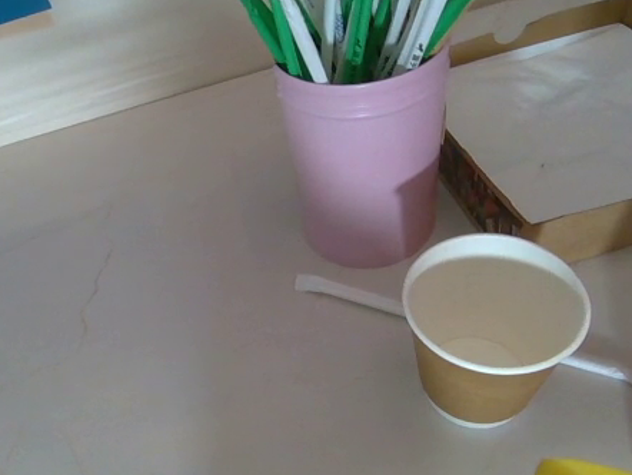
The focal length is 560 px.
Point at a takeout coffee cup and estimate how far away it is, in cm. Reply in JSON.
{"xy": [492, 319], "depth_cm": 35.0}
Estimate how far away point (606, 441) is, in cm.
31.5
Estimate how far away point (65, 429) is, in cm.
39.5
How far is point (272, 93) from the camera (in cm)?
59.5
